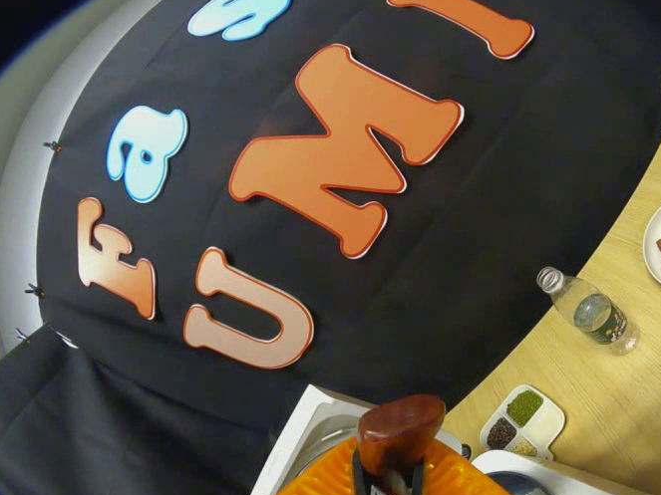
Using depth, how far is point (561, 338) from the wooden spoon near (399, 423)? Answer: 53.4 centimetres.
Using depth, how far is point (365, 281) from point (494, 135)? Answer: 40.1 centimetres.
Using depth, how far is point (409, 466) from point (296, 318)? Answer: 58.8 centimetres.
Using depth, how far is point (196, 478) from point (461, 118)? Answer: 107.9 centimetres.
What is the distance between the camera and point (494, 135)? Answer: 48.8 centimetres.
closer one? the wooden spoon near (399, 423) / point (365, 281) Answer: The wooden spoon near (399, 423).
